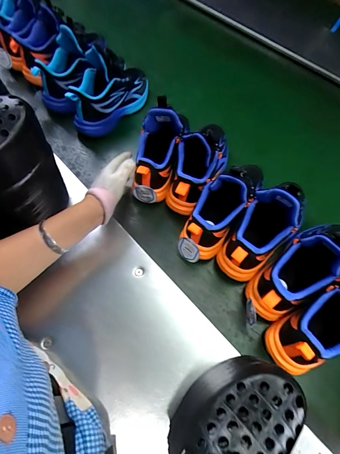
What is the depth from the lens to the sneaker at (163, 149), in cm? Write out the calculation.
Edges: (172, 108), (139, 201)
True size parallel to the image plane ≈ 19.2 cm
Size in pixels = √((172 − 139)² + (201 − 108)²) = 99 px
Focal length ≈ 260 px
Depth = focal length × true size / size in pixels = 260 × 19.2 / 99 = 50.4 cm
